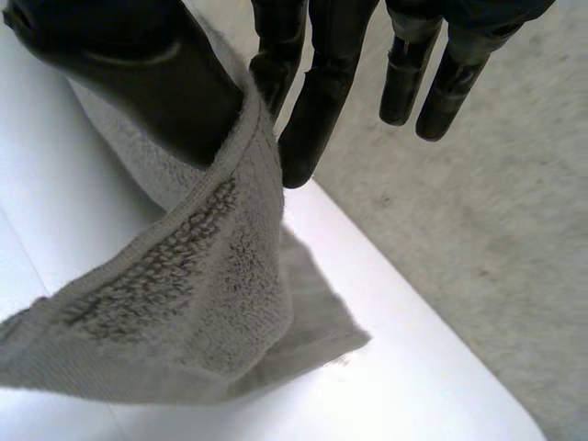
Looking at the spot at (435, 276) and the spot at (135, 415), the one further back is the spot at (435, 276).
Measured in 3D, the distance from the spot at (572, 379) to the spot at (357, 354) is thirty-eight centimetres.
distance from the spot at (385, 50) to the spot at (135, 415) is roughly sixty-five centimetres
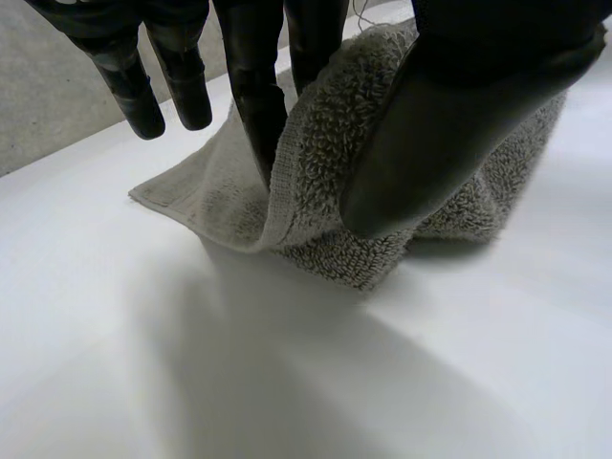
Looking at the spot at (217, 345) and the spot at (72, 296), the one further back is the spot at (72, 296).
Measured in 3D, the distance from the spot at (32, 67) to the spot at (217, 345) is sixty-one centimetres.
distance from the spot at (129, 152) to the spot at (159, 338) is roughly thirty-eight centimetres
